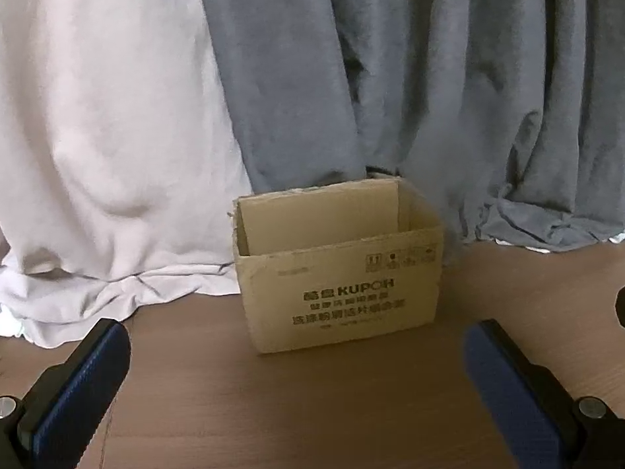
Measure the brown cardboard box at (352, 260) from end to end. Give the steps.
True span ~ 22.5 cm
Edge pixels: (239, 277), (442, 248)
Span in the image = sqrt((442 - 239)**2 + (277 - 248)**2) = 205 px
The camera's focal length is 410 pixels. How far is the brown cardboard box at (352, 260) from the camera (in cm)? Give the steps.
Distance from the camera = focal length * true span / span in the image = 410 * 22.5 / 205 = 45.0 cm
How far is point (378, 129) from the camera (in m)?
0.523
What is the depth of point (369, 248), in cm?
41.9
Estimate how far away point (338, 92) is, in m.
0.477
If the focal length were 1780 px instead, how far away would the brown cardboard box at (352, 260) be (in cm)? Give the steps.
Distance from the camera = focal length * true span / span in the image = 1780 * 22.5 / 205 = 195.4 cm
